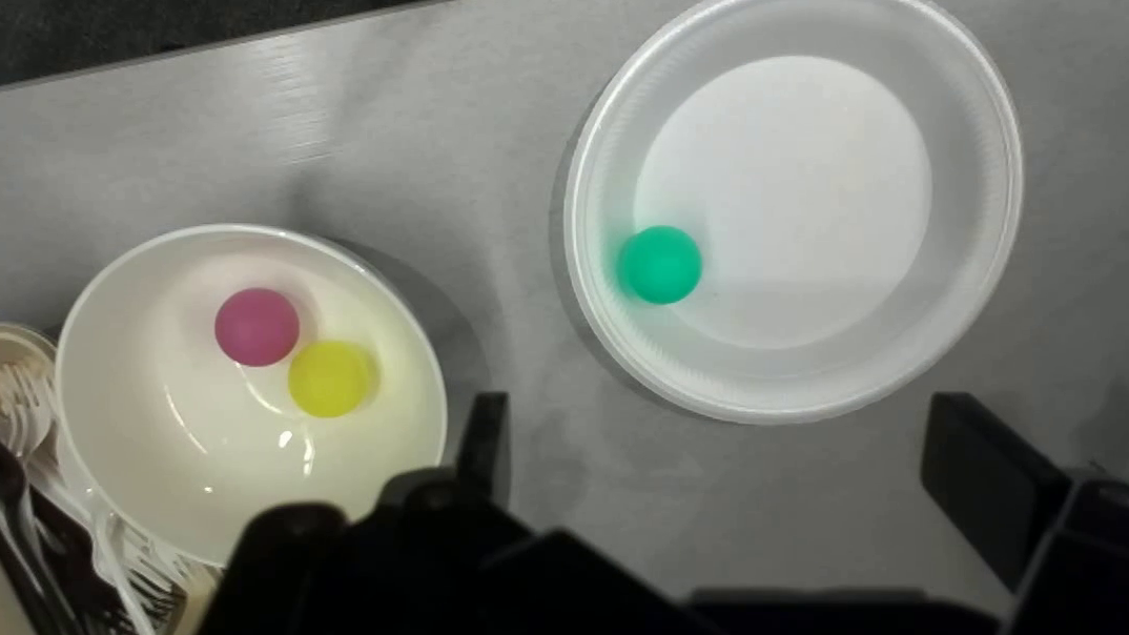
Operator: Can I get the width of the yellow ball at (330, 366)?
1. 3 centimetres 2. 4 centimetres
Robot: 2. 4 centimetres
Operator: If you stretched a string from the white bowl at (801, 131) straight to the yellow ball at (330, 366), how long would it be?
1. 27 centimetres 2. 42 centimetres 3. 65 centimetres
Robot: 1. 27 centimetres
